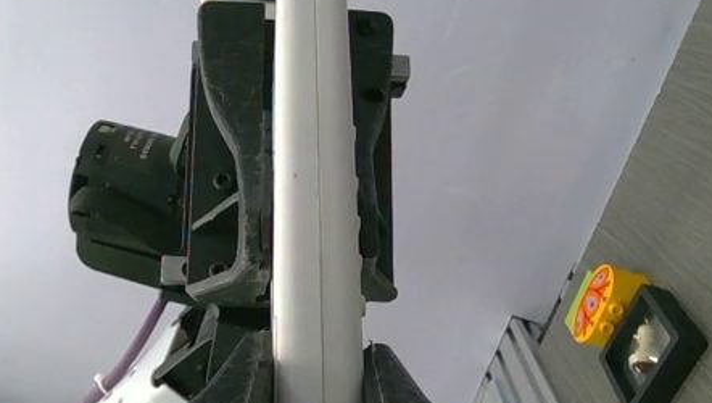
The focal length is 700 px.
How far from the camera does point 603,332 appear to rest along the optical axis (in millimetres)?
508

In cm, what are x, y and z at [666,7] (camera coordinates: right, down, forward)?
(28.0, -17.3, 65.5)

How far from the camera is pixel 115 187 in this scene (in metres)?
0.31

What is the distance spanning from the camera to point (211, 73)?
0.22 metres

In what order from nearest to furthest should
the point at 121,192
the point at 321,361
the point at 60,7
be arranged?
the point at 321,361, the point at 121,192, the point at 60,7

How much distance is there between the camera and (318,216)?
0.14 metres

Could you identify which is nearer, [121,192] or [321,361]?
[321,361]

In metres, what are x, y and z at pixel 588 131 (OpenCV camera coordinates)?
(0.225, -0.066, 0.689)

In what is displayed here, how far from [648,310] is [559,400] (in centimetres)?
15.1

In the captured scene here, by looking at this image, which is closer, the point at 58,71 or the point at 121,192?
the point at 121,192

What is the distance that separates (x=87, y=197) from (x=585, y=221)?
53.8 cm

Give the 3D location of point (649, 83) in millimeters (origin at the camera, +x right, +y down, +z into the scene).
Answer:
(275, -109, 672)

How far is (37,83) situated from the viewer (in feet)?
2.18

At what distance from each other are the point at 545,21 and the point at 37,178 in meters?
0.51

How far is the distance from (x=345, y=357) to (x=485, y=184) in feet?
1.95

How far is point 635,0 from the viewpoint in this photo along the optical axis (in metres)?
0.66

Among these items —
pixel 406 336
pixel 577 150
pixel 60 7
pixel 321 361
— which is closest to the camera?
pixel 321 361

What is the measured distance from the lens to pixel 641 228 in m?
0.55

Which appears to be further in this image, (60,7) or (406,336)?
(406,336)

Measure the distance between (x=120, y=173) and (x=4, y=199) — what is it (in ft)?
1.51

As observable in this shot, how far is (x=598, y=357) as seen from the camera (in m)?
0.55

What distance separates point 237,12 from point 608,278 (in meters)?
0.37

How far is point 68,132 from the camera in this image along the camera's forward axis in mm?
677
